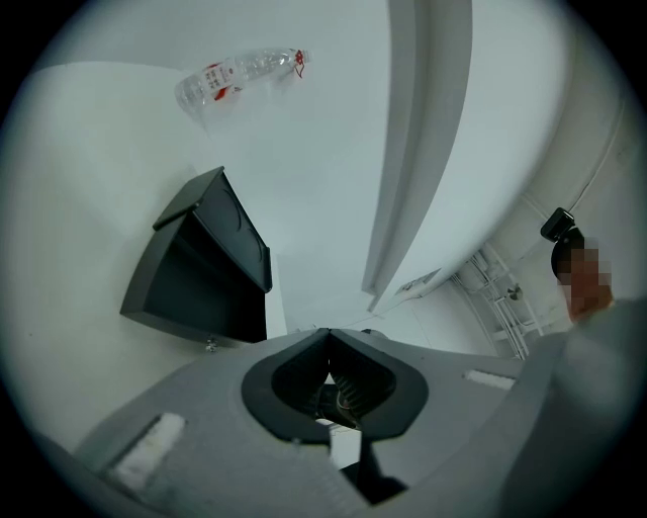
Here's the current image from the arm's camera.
### Estimate depth: the box @ (206, 267).
about 9.0 in

### Measure the spot at (367, 309) to the box @ (206, 267), straight line.
about 76.7 in

### How far from the camera would you say the spot at (397, 229) is?
about 31.7 in

### What's the depth to the spot at (299, 178)?
about 19.1 in

### 100 in — is the spot at (367, 309) closer than that to the camera?
yes

### depth of the spot at (459, 285)
about 72.3 in

### The spot at (330, 205) and the spot at (419, 334): how much farther off is the second one?
about 43.0 in

### Checking: how far is the spot at (429, 278) from my camera right now?
about 61.2 in

